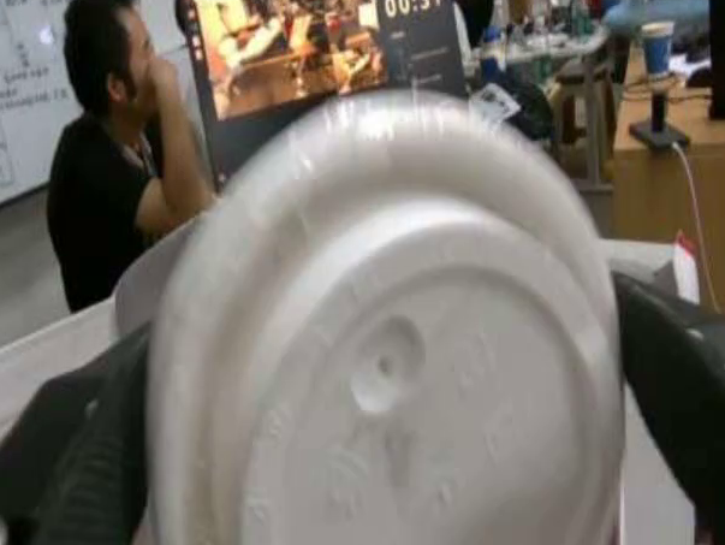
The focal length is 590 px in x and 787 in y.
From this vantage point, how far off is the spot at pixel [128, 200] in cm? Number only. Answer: 150
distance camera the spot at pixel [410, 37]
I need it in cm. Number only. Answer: 133
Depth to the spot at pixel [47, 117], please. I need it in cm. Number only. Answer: 235
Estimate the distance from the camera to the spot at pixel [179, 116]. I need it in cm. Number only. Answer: 142
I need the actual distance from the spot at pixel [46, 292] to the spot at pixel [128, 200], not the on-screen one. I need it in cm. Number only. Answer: 137
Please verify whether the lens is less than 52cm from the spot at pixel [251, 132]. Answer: No
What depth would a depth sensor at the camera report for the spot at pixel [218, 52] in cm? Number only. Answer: 121
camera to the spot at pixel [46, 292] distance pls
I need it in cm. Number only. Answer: 258
